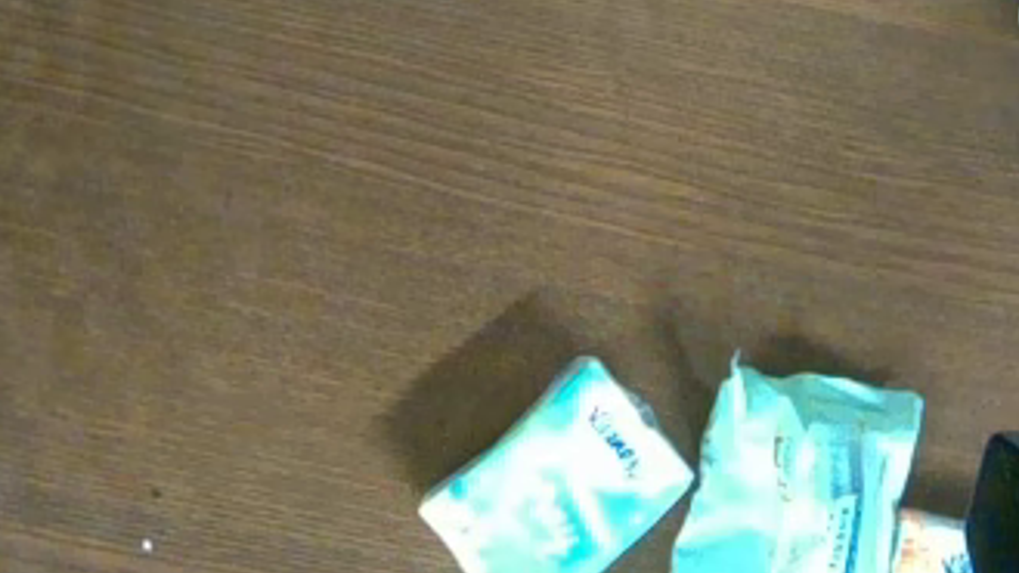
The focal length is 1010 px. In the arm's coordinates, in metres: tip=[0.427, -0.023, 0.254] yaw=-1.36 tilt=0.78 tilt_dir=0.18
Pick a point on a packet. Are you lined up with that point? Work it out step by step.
Packet: at (559, 497)
Going straight down, the gripper lands at: (458, 486)
Error right in the picture ≈ 0.031 m
Error up in the picture ≈ -0.003 m
Picture right, in the arm's axes = (cos(yaw), sin(yaw)) = (cos(-1.36), sin(-1.36)) = (0.209, -0.978)
Picture up, in the arm's axes = (-sin(yaw), cos(yaw)) = (0.978, 0.209)
Move = error right × picture right + error up × picture up = 0.031 × (0.209, -0.978) + (-0.003) × (0.978, 0.209) = (0.004, -0.031) m
Goal = tip + move = (0.427, -0.023) + (0.004, -0.031) = (0.431, -0.054) m
Distance to move = √(0.004² + (-0.031)²) = 0.031 m
Lined up (within 0.02 m)? 0.031 ≥ 0.02, so no
